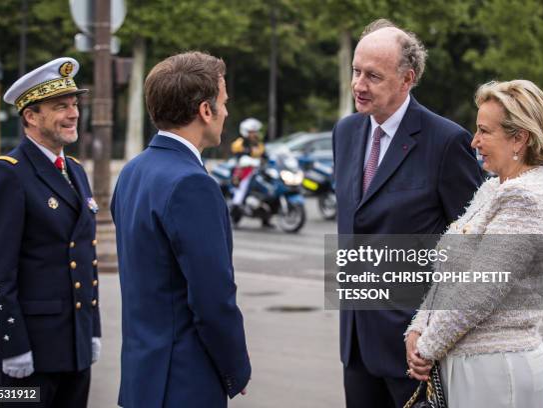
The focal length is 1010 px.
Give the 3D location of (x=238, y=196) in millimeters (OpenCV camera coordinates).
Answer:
(-561, -126, 16999)

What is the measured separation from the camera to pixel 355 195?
148 inches

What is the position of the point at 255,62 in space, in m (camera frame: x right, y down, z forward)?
(-0.81, -6.96, 49.94)

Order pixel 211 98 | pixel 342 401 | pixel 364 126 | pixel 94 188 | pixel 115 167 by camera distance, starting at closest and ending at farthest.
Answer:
pixel 211 98, pixel 364 126, pixel 342 401, pixel 94 188, pixel 115 167

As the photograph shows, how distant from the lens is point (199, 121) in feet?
10.6

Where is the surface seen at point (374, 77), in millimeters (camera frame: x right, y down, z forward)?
(377, -461, 3702)

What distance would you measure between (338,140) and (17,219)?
1.29 m

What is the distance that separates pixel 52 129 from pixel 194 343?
1.41m

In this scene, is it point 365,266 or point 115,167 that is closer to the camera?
point 365,266

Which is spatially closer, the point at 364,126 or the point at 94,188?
the point at 364,126

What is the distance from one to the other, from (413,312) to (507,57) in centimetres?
2868

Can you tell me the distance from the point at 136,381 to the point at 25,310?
96 cm

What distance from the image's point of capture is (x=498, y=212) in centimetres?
312

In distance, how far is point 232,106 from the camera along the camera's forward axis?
174 ft

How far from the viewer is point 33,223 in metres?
3.96

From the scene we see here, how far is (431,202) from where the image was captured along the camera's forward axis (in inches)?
142

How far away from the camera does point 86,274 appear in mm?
4151

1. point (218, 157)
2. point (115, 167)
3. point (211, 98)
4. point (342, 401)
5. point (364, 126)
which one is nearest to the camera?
point (211, 98)

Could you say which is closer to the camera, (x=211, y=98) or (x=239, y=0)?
(x=211, y=98)

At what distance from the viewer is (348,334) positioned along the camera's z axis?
373cm

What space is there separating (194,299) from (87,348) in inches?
48.6

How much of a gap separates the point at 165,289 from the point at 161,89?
0.62 meters

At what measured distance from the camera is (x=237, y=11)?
43247 millimetres
